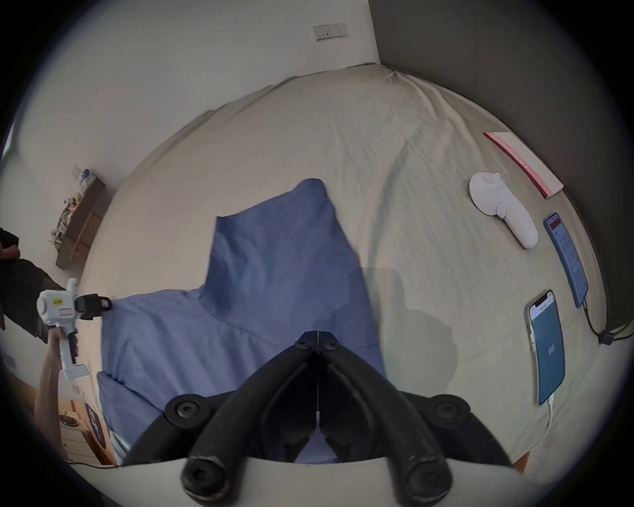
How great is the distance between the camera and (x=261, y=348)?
0.599 ft

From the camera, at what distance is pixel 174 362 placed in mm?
187

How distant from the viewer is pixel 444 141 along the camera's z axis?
0.270 m

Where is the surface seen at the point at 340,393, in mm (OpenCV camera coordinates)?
(10, 61, 67)

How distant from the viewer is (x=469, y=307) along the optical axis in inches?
6.00

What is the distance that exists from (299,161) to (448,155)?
274 mm

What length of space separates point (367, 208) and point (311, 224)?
0.075 metres

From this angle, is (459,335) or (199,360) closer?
(459,335)

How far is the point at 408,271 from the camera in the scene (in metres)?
0.187

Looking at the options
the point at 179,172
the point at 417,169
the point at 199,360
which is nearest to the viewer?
the point at 199,360

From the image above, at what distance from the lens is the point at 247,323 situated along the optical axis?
0.195 m

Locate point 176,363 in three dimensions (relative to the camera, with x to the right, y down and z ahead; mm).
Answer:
(-200, 156, 187)

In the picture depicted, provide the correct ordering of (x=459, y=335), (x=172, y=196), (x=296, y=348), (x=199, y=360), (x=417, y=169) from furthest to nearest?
(x=172, y=196) > (x=417, y=169) > (x=199, y=360) > (x=459, y=335) > (x=296, y=348)

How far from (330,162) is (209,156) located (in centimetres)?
37.9

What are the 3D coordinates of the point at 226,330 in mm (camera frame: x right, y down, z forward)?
(-109, 92, 197)

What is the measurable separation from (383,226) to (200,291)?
10.09 inches

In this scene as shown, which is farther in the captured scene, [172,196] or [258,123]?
[258,123]

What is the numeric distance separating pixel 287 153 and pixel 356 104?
0.273 metres

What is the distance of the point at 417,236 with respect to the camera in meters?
0.202

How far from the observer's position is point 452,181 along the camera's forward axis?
0.226 m

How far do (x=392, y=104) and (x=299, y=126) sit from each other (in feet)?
0.867

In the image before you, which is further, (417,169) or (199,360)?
(417,169)

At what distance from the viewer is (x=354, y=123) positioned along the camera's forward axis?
1.126ft
